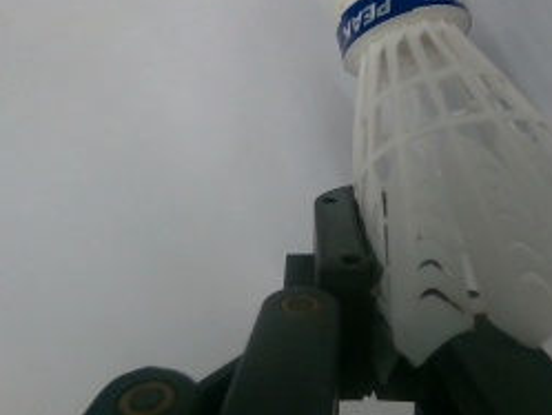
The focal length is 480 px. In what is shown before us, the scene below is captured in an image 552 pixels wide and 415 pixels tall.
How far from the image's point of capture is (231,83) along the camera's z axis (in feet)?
0.487

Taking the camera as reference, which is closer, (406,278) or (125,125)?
(406,278)

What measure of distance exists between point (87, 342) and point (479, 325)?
139 mm

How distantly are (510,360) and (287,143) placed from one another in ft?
0.329

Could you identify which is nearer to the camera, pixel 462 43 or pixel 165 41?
pixel 462 43

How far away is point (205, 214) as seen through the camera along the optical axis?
0.155 m

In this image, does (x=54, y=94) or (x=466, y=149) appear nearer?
(x=466, y=149)

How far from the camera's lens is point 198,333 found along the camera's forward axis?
16.1 cm

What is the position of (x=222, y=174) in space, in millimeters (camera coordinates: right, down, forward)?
(-16, -10, 153)

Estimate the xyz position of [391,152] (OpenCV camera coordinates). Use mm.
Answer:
(16, -8, 68)

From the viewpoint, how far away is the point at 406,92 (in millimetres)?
66

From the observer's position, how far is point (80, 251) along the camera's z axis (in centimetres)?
16.3

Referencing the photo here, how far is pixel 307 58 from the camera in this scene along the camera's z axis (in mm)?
144

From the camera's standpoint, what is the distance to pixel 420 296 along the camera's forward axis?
6.8cm

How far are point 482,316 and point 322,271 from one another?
0.95 inches

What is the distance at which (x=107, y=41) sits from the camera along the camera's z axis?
15.2cm

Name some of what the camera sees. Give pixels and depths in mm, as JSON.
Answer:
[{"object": "white plastic shuttlecock", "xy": [457, 160], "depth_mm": 62}]
